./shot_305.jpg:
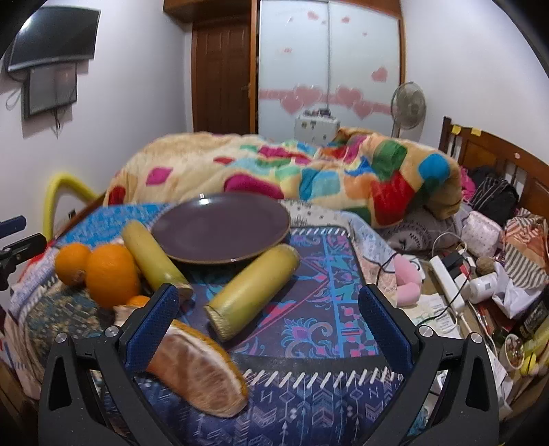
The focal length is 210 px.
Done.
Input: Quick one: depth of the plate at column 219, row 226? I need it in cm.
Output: About 29.7 cm from the camera.
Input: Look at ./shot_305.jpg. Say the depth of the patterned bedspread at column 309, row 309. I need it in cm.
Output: I'd say 18.4 cm.
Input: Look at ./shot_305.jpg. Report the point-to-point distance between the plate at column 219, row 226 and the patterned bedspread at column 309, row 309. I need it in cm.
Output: Roughly 17.3 cm.
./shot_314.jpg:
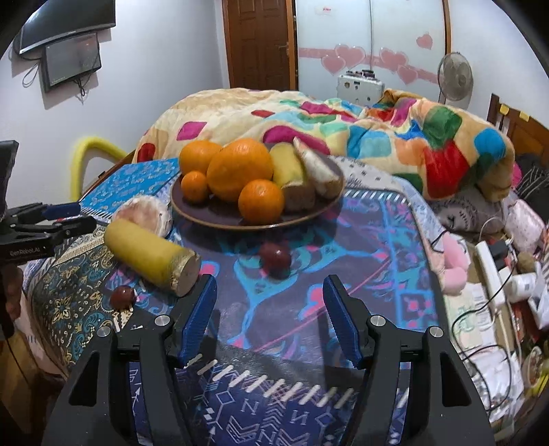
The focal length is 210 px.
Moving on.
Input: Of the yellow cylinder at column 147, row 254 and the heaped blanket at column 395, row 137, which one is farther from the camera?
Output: The heaped blanket is the more distant one.
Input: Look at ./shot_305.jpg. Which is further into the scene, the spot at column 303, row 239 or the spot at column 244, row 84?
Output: Probably the spot at column 244, row 84.
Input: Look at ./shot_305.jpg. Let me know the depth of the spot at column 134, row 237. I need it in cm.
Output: That's 19.2 cm.
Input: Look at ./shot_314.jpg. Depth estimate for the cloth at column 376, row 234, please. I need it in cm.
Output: I'd estimate 17.6 cm.
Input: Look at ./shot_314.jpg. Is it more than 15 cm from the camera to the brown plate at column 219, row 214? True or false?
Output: true
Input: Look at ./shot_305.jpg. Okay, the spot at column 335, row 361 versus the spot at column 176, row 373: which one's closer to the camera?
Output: The nearer one is the spot at column 176, row 373.
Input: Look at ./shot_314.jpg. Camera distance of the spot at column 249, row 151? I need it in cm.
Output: I'd say 17.6 cm.
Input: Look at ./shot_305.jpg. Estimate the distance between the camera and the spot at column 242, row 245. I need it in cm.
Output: Somewhere near 25.7 cm.
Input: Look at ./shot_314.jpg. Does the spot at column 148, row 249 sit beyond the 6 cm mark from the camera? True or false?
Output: true
